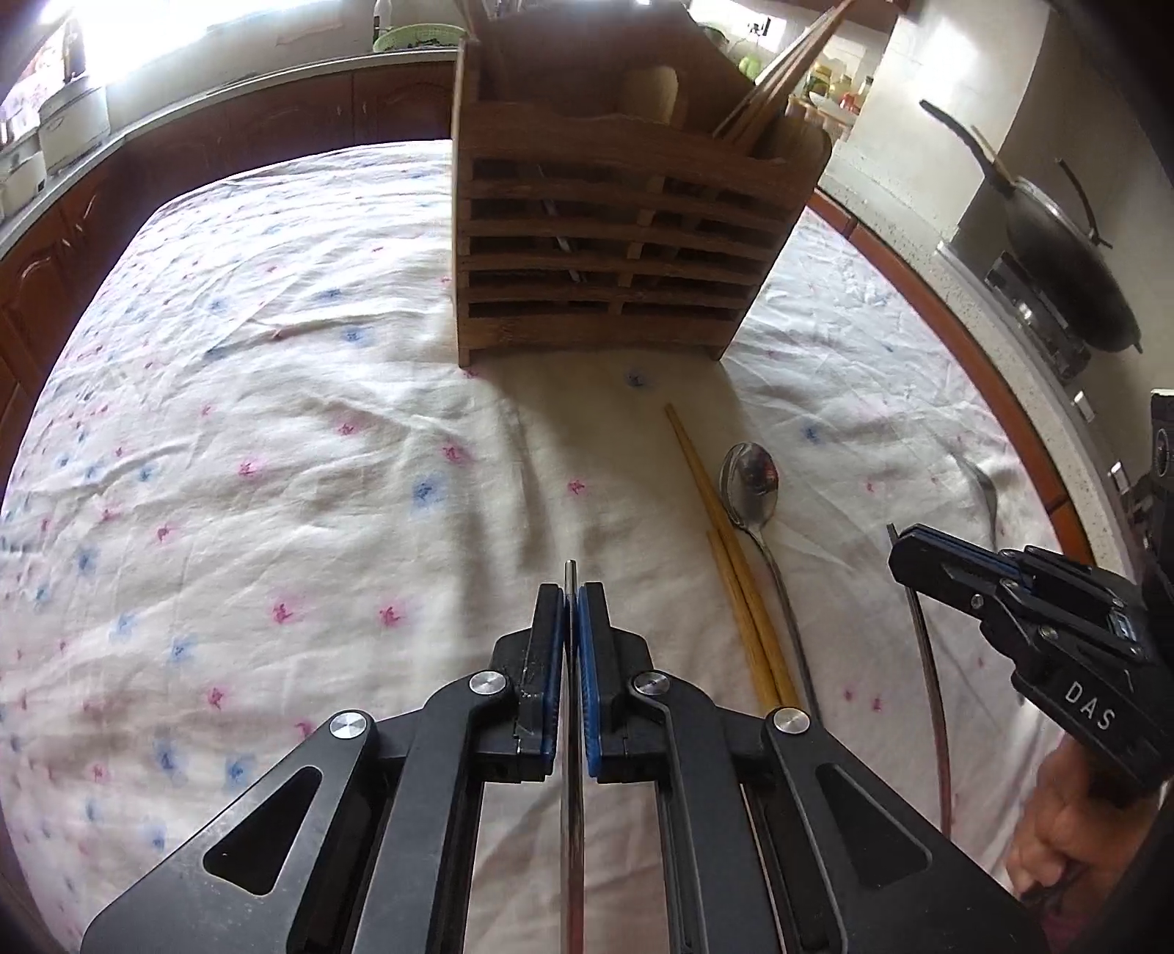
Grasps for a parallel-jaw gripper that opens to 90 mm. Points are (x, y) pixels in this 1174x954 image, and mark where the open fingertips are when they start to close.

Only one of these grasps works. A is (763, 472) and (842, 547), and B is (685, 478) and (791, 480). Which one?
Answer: B

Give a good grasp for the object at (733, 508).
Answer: [[701, 445], [784, 531]]

